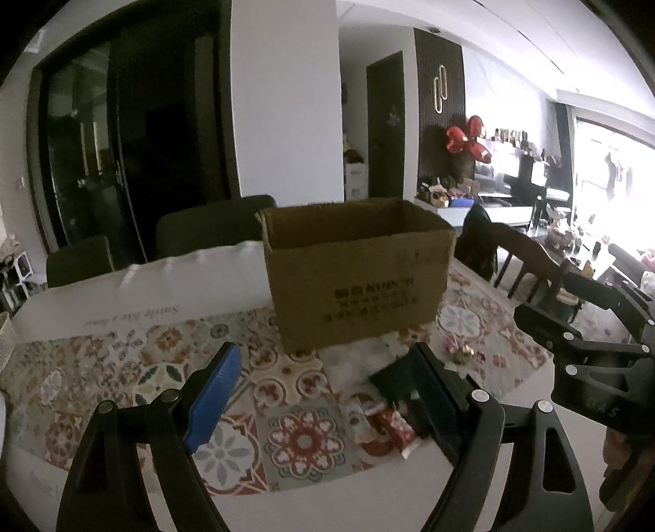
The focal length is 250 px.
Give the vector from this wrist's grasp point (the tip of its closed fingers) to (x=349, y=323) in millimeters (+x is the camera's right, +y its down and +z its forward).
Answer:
(31, 21, 181)

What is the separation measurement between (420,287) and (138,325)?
0.472 m

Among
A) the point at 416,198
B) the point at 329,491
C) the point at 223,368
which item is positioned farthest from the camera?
the point at 416,198

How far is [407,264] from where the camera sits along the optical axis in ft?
0.923

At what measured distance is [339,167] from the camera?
1.366m

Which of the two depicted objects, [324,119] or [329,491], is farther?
[324,119]

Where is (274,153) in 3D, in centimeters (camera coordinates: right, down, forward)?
(-26.9, -67.1, 121.6)

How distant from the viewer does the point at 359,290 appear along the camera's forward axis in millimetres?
285

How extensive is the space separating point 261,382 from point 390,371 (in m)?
0.155

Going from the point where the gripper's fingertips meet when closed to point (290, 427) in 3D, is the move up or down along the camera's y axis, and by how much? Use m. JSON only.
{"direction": "down", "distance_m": 0.122}

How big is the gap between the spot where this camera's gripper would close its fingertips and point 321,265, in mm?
134

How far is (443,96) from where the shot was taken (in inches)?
72.43

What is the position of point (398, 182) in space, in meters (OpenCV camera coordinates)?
(0.876, -1.125, 2.727)

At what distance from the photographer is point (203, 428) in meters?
0.067

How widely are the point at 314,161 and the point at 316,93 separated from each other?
40.5 centimetres

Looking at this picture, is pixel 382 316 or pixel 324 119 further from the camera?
pixel 324 119

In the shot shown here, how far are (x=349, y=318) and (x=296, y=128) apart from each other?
4.046 ft

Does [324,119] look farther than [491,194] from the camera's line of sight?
No

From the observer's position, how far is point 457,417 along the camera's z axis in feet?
0.207

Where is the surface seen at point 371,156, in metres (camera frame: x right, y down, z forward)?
(0.655, -1.720, 3.211)

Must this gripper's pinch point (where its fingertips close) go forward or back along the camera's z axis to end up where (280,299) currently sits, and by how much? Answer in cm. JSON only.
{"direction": "forward", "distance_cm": 13.7}

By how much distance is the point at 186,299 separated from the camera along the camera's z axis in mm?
433

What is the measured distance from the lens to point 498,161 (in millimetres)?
2371

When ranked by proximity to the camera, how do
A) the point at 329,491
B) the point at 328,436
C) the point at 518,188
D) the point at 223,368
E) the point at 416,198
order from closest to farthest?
the point at 223,368, the point at 329,491, the point at 328,436, the point at 416,198, the point at 518,188

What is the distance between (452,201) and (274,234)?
225.9 cm

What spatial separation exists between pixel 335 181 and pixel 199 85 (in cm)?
104.6

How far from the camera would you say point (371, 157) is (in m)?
3.197
